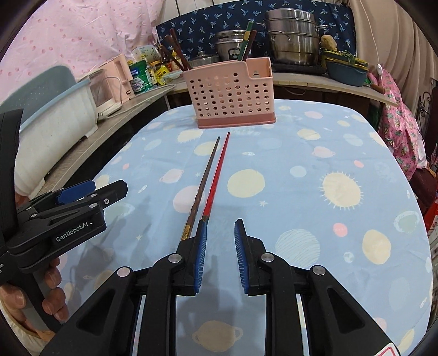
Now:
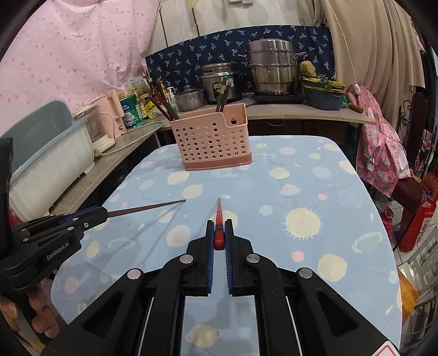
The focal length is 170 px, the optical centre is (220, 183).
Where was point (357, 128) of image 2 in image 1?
[379, 109]
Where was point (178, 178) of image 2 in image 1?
[190, 135]
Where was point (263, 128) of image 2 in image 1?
[284, 95]
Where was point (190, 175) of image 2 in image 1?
[205, 133]
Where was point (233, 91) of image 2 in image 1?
hidden
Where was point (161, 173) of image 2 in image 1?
[170, 132]
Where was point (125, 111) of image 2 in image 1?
[134, 76]
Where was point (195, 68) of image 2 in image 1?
[209, 36]
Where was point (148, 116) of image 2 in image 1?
[158, 83]
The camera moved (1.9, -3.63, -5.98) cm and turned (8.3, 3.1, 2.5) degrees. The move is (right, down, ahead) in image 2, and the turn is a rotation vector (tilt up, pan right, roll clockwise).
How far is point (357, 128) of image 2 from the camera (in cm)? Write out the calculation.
In image 1: (379, 109)
Lens distortion: too large to triangulate
Depth: about 65.4 cm
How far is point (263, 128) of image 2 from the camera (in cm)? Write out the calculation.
In image 1: (284, 95)
Lens distortion: too large to triangulate
Depth: about 76.1 cm
